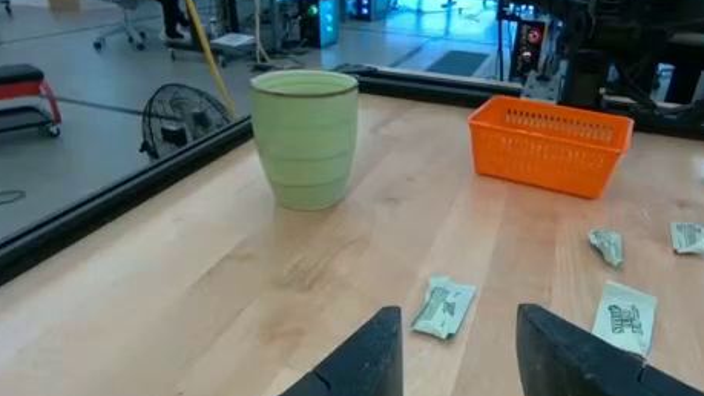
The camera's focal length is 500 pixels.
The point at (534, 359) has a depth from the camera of 8.8 cm.
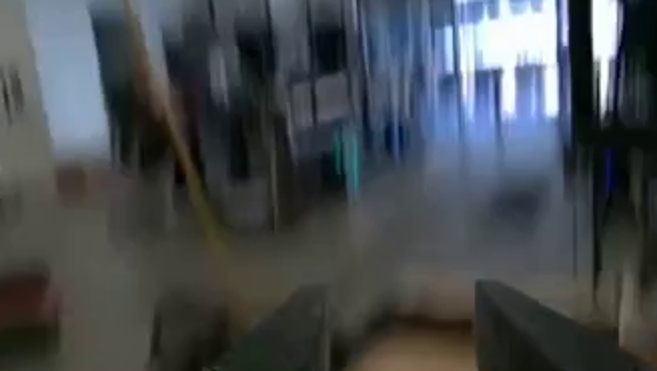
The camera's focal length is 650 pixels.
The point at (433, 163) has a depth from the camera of 474.3 cm.
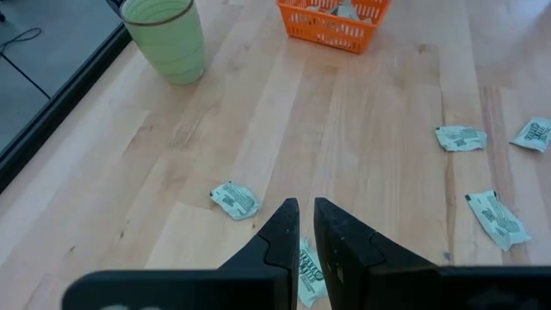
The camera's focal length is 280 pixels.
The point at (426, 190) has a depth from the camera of 29.3 cm.
